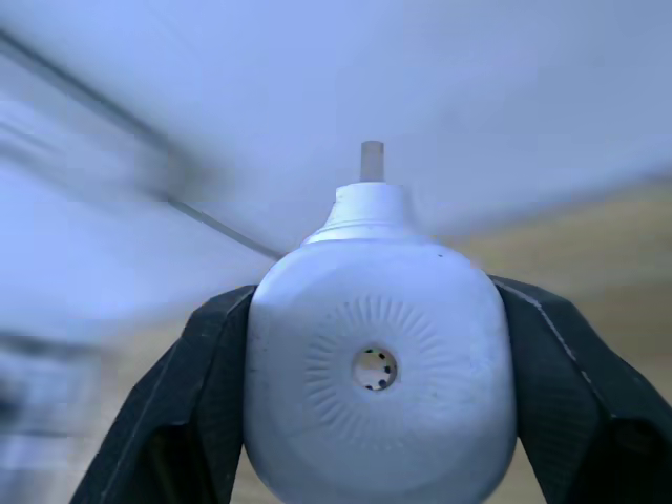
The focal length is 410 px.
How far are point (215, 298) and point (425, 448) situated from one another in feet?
0.164

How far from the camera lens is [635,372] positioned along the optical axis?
61mm

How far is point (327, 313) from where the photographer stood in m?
0.080

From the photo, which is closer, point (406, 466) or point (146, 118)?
point (406, 466)

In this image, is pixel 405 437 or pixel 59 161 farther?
pixel 59 161

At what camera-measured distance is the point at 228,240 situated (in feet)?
1.245

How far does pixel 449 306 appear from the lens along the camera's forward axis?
7.9 cm

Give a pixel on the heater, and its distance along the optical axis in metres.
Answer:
[378,368], 0.080 metres

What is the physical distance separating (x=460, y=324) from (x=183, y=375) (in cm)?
5.0

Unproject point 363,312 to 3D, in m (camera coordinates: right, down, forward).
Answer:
(0.006, 0.012, 0.080)

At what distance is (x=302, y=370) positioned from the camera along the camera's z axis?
78 millimetres

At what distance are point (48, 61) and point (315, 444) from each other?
0.804 ft

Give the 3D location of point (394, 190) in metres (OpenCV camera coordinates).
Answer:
(0.014, -0.014, 0.098)

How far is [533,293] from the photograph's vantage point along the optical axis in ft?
0.258

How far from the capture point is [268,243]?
0.376 m

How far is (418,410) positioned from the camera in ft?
0.248

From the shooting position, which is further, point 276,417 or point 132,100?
point 132,100

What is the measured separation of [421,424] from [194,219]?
0.315 metres
